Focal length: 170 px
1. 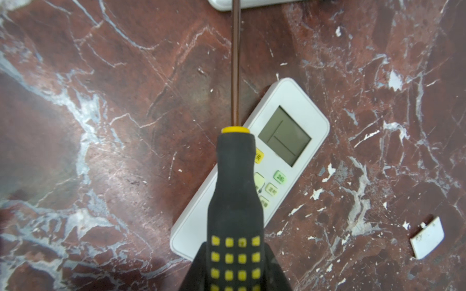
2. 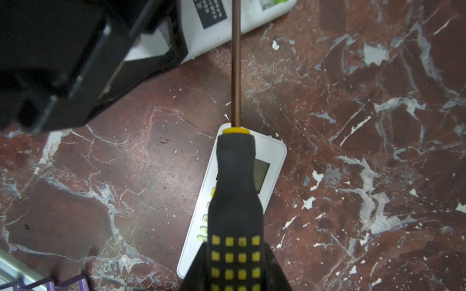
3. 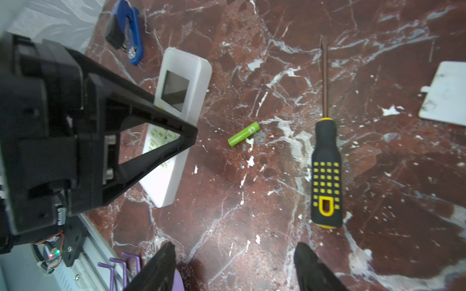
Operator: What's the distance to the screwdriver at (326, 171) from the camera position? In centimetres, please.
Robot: 15.5 centimetres.
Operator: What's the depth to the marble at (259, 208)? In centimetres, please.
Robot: I'd estimate 19.9 centimetres.
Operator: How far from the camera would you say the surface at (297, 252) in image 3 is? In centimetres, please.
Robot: 8.9 centimetres, roughly.
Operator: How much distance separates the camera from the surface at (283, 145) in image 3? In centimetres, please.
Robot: 20.1 centimetres, roughly.
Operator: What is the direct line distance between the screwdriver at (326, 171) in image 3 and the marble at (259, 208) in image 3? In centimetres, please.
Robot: Close to 8.3 centimetres.
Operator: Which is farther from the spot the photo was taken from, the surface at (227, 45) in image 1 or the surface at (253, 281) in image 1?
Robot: Farther: the surface at (227, 45) in image 1
